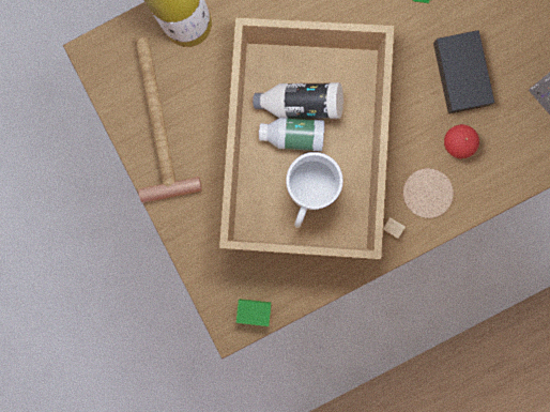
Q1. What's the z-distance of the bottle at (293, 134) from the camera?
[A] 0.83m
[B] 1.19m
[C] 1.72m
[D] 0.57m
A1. [B] 1.19m

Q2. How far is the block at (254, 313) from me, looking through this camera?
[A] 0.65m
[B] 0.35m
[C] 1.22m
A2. [C] 1.22m

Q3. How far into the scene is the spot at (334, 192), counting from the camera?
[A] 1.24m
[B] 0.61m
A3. [A] 1.24m

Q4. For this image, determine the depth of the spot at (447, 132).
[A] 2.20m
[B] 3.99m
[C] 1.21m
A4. [C] 1.21m

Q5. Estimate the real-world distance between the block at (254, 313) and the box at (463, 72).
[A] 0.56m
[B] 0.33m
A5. [A] 0.56m

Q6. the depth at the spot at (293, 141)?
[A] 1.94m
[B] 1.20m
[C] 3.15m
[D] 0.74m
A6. [B] 1.20m

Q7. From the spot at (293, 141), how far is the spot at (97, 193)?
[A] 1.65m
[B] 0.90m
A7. [B] 0.90m

